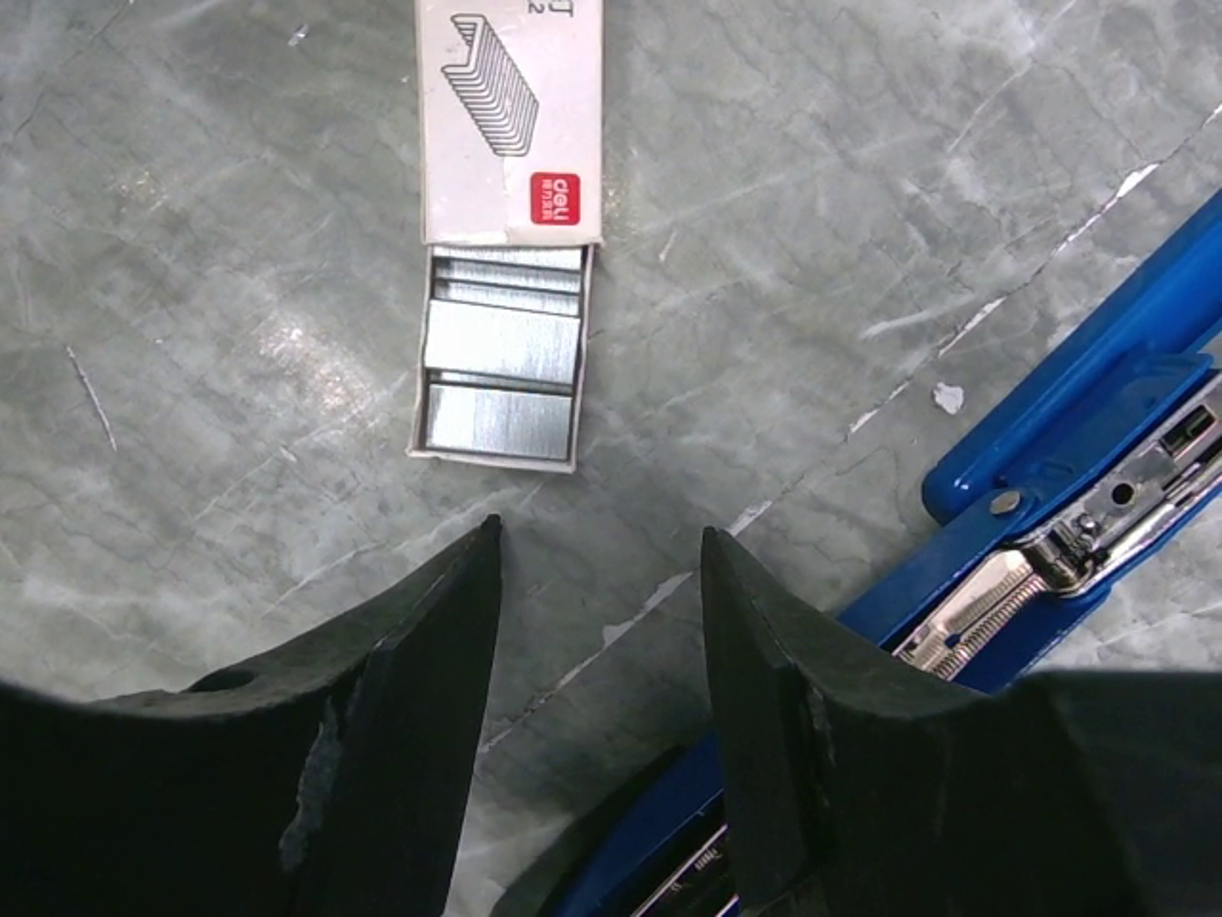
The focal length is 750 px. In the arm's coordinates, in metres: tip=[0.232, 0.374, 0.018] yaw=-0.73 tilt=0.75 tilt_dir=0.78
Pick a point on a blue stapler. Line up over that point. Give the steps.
Blue stapler: pixel (1096, 459)
Where the gripper would land: (598, 542)
Gap right in the image ≈ 0.086 m
Gap up in the image ≈ 0.019 m
Image right, in the arm's axes = (cos(yaw), sin(yaw)) = (cos(-0.73), sin(-0.73)) = (0.745, -0.667)
Image up, in the arm's axes = (-sin(yaw), cos(yaw)) = (0.667, 0.745)
Move = gap right · image right + gap up · image up = 0.086 · (0.745, -0.667) + 0.019 · (0.667, 0.745) = (0.077, -0.043) m
Goal = tip + move = (0.232, 0.374) + (0.077, -0.043) = (0.309, 0.331) m
Distance to move = √(0.077² + (-0.043)²) = 0.088 m
Lined up to begin with (within 0.02 m)? 0.088 ≥ 0.02, so no
